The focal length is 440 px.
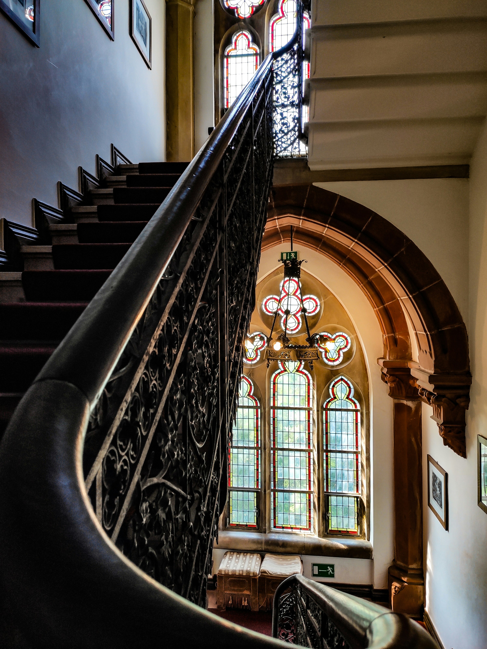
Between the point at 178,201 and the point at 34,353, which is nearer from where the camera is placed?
the point at 178,201

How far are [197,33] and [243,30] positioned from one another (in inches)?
24.2

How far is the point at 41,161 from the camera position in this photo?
120 inches

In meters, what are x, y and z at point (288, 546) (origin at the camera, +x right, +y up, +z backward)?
(0.72, -3.55, -6.98)

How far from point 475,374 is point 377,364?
2.96 meters

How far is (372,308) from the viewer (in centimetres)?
661

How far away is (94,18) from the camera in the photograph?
3.79 m

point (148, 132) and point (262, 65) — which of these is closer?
point (262, 65)

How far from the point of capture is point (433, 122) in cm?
359

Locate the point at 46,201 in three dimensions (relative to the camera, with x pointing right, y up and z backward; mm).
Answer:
(-1397, 873, -3092)

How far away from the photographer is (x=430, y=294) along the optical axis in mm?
4195

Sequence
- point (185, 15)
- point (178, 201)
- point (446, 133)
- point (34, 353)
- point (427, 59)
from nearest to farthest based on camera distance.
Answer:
point (178, 201)
point (34, 353)
point (427, 59)
point (446, 133)
point (185, 15)

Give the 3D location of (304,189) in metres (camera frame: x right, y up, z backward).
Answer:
(0.62, 1.36, -4.41)

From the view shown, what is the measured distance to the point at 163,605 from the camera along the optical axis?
494 mm

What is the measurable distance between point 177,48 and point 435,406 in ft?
17.7

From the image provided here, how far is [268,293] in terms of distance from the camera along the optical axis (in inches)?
301

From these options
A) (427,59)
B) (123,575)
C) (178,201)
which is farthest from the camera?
(427,59)

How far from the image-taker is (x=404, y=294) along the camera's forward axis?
4547mm

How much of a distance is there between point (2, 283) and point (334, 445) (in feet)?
20.5

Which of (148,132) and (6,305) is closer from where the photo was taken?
(6,305)

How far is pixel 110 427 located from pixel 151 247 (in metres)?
0.44

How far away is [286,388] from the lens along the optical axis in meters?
7.63

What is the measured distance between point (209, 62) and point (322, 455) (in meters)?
6.19
